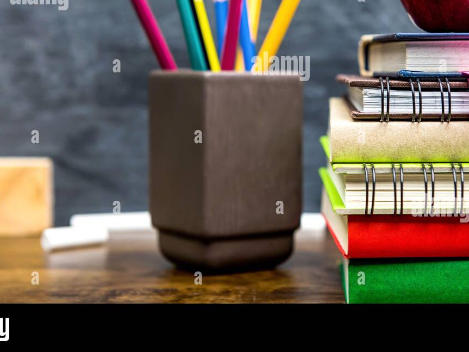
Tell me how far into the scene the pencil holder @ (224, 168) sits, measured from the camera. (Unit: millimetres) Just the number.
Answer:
573
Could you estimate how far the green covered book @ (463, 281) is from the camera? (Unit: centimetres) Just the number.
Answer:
51.6
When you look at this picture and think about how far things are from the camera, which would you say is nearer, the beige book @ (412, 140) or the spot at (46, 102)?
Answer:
beige book @ (412, 140)
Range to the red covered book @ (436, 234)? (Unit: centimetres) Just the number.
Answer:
51.6
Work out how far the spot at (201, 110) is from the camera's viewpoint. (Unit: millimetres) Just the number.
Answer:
569
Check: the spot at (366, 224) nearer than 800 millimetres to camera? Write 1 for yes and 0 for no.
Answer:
1
